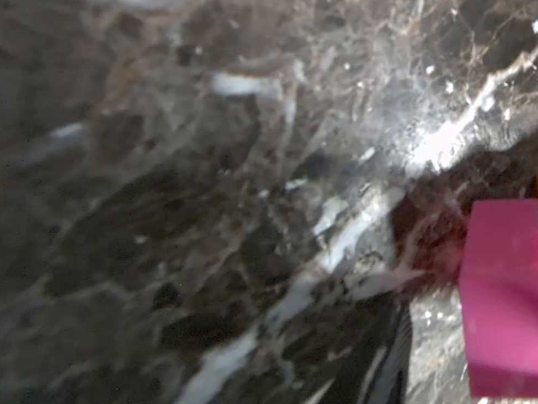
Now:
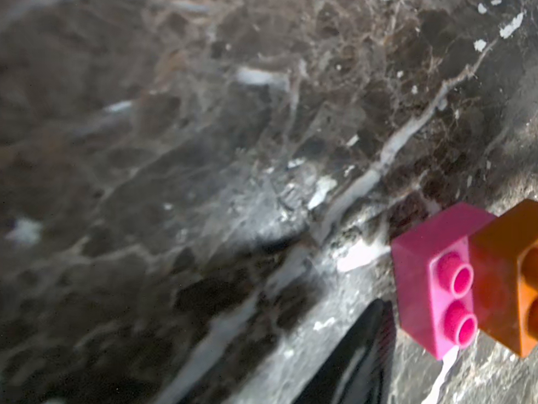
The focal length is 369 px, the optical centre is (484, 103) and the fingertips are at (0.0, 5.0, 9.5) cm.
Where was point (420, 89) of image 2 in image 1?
[457, 86]
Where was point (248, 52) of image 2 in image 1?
[225, 55]
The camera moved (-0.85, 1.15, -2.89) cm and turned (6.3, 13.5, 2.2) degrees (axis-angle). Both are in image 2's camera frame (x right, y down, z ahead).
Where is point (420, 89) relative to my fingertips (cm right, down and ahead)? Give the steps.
Match in image 1: (457, 86)
Lens distortion: small
With the camera's turn undone = (457, 86) rotated by (-6.3, -13.5, -2.2) degrees = (366, 130)
Disparity in x = 366 - 420 = -54 px
Pixels from centre = 366 - 484 = -118 px
Depth = (focal length * move right - pixels from centre * move ahead) / disparity = (369 * (-0.85) - (-118) * (-2.89)) / (-54) = (-313.65 - 341.02) / (-54) = -654.67 / (-54) = 12.1 cm
Right of the camera = (x - centre x) * depth / focal length = (420 - 484) * 12.1 / 369 = -2.1 cm
Down from the camera = (y - centre y) * depth / focal length = (89 - 103) * 12.1 / 369 = -0.5 cm
Offset = (right, down, depth) - fingertips = (-2.1, -0.5, 12.1) - (0.0, 5.0, 9.5) = (-2.1, -5.5, 2.6) cm
Is that point where the fingertips would close? no
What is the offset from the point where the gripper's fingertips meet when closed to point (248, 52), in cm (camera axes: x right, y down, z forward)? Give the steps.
Match in image 1: (225, 55)
Lens distortion: small
With the camera's turn undone = (225, 55) rotated by (-6.3, -13.5, -2.2) degrees = (68, 104)
Disparity in x = 68 - 248 = -180 px
Pixels from centre = 68 - 484 = -416 px
Depth = (focal length * move right - pixels from centre * move ahead) / disparity = (369 * (-0.85) - (-416) * (-2.89)) / (-180) = (-313.65 - 1202.24) / (-180) = -1515.89 / (-180) = 8.4 cm
Right of the camera = (x - centre x) * depth / focal length = (248 - 484) * 8.4 / 369 = -5.4 cm
Down from the camera = (y - centre y) * depth / focal length = (52 - 103) * 8.4 / 369 = -1.2 cm
Offset = (right, down, depth) - fingertips = (-5.4, -1.2, 8.4) - (0.0, 5.0, 9.5) = (-5.4, -6.2, -1.1) cm
Is that point where the fingertips would close? no
